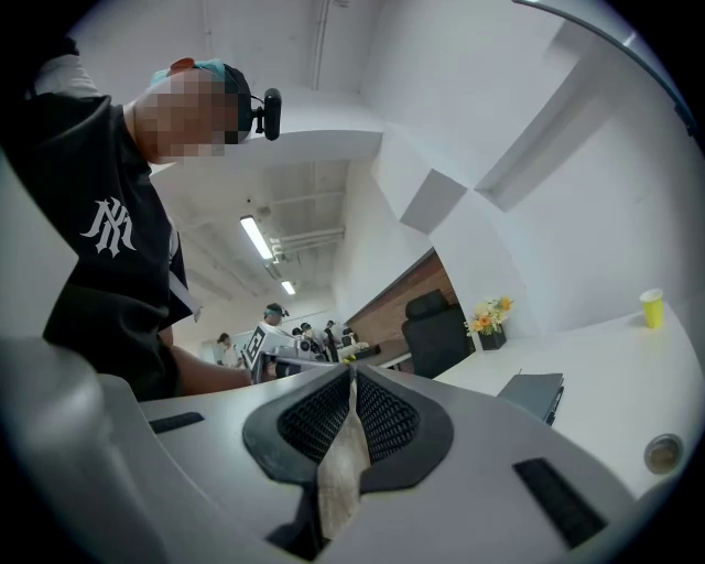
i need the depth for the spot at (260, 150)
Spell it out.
seventy-three centimetres
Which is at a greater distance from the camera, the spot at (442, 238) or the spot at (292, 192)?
the spot at (292, 192)
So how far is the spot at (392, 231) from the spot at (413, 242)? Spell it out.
thirty-two centimetres
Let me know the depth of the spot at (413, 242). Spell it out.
one hundred twenty-eight centimetres
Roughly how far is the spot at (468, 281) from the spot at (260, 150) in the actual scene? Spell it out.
one hundred forty centimetres
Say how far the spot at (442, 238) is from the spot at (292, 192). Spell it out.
two hundred twenty-six centimetres
